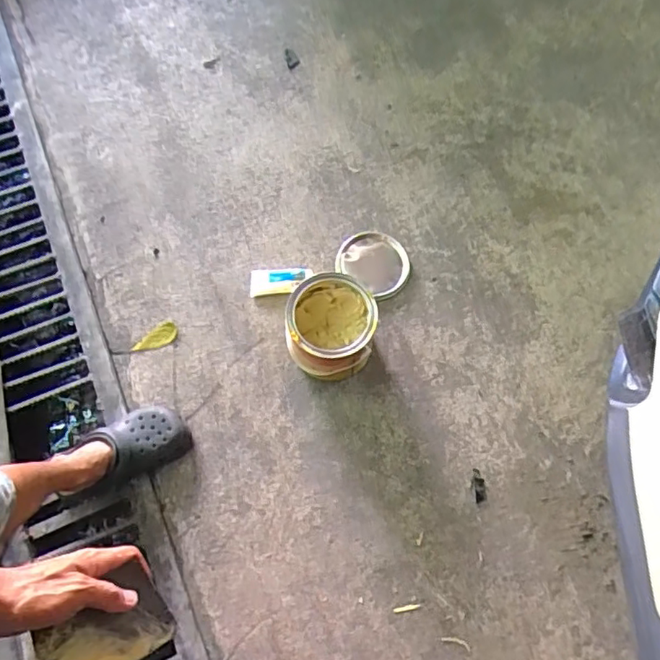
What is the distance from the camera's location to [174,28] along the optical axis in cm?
153.3

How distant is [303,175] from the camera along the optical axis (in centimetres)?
125.5

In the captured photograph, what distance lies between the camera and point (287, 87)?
1.41 metres

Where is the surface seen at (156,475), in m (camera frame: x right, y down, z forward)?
(-0.332, 0.278, 1.101)

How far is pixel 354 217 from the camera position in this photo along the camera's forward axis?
1261mm

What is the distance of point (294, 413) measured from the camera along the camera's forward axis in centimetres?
110.9

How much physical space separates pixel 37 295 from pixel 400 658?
102.9 cm

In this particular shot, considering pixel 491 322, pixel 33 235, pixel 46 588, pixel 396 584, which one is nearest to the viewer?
pixel 46 588

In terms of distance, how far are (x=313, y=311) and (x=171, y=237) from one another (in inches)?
14.84

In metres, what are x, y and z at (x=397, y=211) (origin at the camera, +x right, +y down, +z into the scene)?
(0.147, -0.257, 1.254)

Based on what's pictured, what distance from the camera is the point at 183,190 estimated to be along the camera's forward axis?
1282 millimetres

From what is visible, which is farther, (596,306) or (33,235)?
(33,235)

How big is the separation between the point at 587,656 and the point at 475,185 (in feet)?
3.03

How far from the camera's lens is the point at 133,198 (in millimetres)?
1283

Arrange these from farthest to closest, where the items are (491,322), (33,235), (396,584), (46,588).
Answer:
(33,235) → (491,322) → (396,584) → (46,588)

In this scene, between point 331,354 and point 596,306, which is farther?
point 596,306

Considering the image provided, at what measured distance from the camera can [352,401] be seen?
1.12 metres

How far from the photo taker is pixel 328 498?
105.9 cm

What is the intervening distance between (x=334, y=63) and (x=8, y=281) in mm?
896

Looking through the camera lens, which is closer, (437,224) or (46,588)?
(46,588)

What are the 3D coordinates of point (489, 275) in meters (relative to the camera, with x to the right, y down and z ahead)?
(0.332, -0.113, 1.197)

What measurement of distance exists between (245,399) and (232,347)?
11.1 centimetres

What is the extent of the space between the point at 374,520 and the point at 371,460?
10.9 cm
